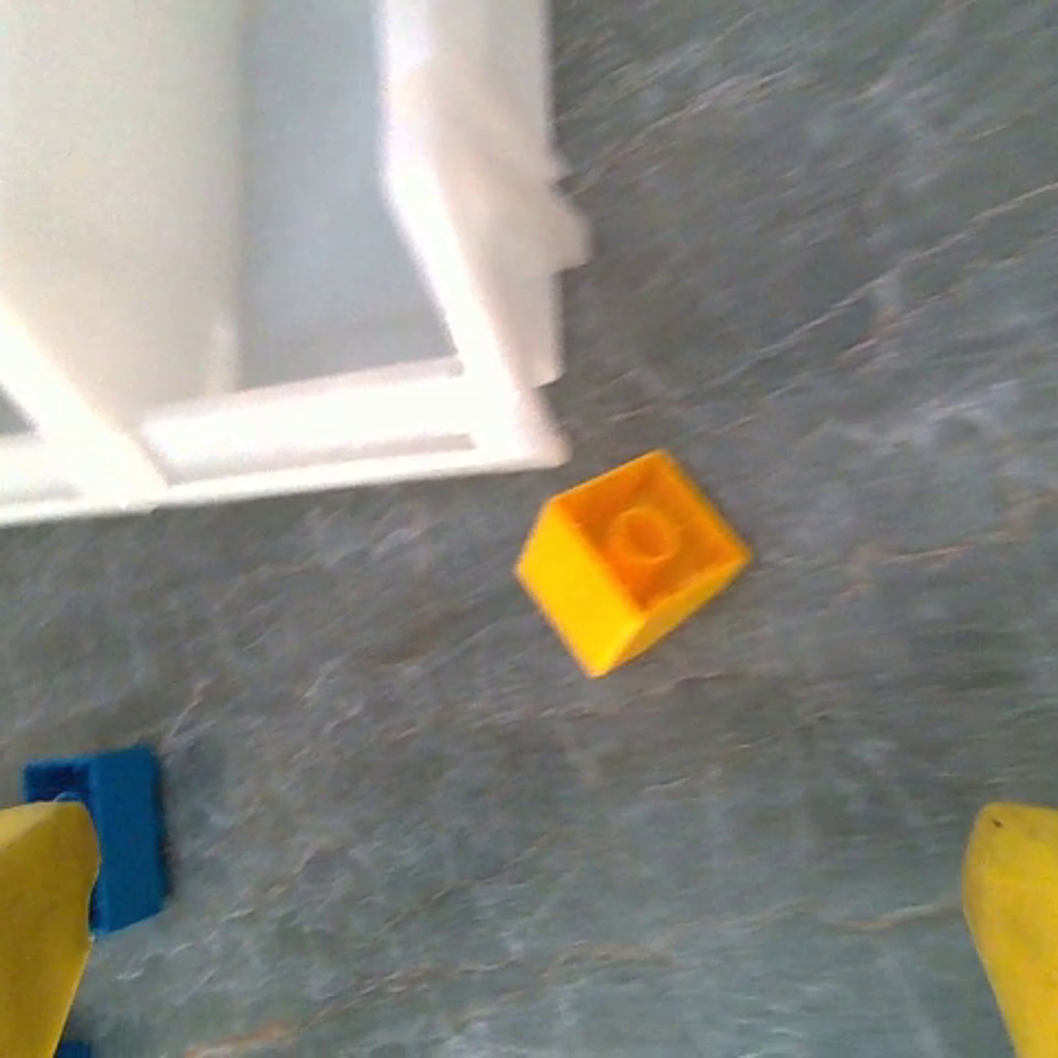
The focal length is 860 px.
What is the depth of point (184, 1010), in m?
0.246
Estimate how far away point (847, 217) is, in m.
0.186
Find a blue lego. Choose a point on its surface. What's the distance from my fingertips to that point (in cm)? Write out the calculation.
Where the fingertips would meet: at (532, 846), depth ≈ 9.3 cm
Blue lego: at (115, 783), depth ≈ 24.3 cm
Ahead = object depth - fingertip depth = 24.3 - 9.3 = 15.0 cm
Right of the fingertips ≈ -11.8 cm
Down from the fingertips ≈ 3.9 cm
Straight-line distance = √(ahead² + right² + down²) = √(15.0² + (-11.8)² + 3.9²) = 19.5 cm
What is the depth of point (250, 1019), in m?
0.236
